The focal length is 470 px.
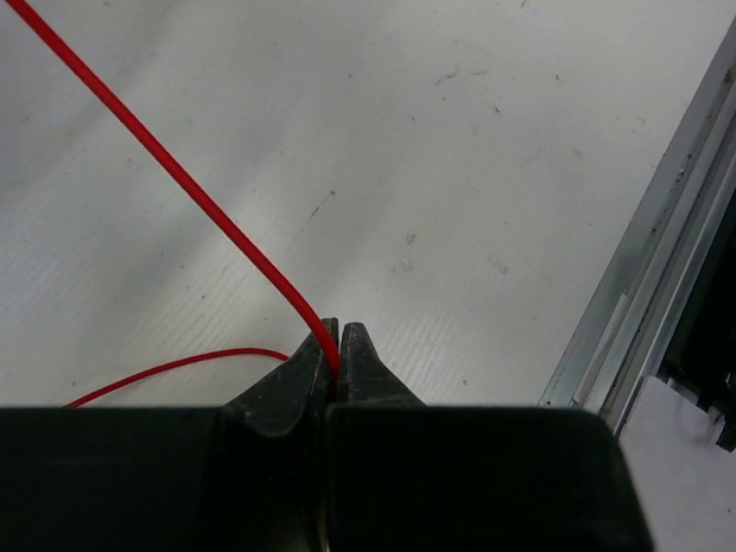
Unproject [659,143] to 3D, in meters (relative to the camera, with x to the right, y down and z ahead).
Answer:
(0.189, -0.086, 0.303)

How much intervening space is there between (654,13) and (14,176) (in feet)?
1.34

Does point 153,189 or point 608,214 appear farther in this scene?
point 608,214

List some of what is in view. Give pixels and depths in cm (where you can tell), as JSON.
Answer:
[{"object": "metal rail", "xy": [653, 264], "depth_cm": 28.5}, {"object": "thin red cable", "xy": [178, 181]}]

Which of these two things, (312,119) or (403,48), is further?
(403,48)

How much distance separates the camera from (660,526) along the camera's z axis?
24.7 centimetres

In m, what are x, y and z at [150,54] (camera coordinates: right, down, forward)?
(-0.117, -0.119, 0.246)

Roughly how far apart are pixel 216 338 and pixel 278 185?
85 mm

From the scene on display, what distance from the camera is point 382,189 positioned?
10.11 inches

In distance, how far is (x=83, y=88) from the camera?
0.23m

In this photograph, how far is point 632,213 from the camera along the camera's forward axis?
288mm

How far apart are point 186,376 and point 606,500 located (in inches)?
8.41

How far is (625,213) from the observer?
287 mm

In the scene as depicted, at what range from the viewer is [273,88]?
256mm

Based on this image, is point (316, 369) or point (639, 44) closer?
point (316, 369)

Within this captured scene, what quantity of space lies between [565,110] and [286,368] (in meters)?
0.27

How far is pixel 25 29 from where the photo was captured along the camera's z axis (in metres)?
0.23

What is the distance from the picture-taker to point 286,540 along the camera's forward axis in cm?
6.6
